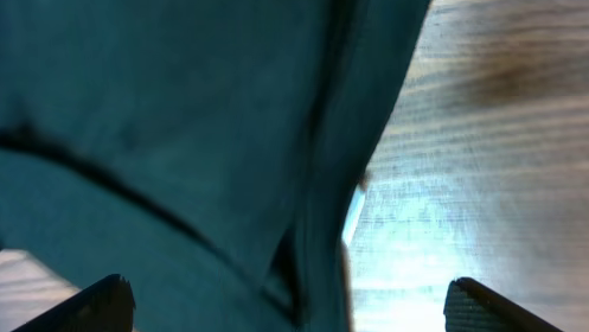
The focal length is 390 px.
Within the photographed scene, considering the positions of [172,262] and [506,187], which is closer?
[506,187]

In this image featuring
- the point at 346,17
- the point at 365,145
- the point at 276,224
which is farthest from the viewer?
the point at 276,224

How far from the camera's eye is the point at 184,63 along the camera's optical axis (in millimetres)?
155

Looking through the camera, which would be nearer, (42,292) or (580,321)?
(580,321)

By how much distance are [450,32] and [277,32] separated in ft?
0.189

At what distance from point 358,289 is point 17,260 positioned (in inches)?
10.07

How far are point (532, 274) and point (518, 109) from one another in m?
0.067

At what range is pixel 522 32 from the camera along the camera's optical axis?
11.6cm

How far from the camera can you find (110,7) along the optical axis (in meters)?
0.157

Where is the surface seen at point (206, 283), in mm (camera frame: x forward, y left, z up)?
(188, 43, -58)

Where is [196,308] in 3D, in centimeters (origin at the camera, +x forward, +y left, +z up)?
(19.4, 5.0, -7.2)

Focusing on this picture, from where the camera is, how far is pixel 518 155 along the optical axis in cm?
13.2

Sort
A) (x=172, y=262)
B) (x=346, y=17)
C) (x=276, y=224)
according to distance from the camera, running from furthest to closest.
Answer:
(x=172, y=262)
(x=276, y=224)
(x=346, y=17)

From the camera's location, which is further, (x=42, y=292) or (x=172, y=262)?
(x=42, y=292)

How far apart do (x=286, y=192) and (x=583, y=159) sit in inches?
4.14

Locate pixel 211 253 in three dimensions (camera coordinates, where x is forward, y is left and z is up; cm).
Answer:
(18.2, 3.9, -4.1)

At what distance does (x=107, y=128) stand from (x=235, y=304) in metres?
0.104

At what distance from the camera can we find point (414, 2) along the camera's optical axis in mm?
122

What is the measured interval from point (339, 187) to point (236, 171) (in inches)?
1.73

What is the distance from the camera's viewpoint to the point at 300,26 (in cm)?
13.1

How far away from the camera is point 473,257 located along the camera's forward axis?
0.154m

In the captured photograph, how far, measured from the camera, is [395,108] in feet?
0.459

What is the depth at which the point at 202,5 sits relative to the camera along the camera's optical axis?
0.466ft
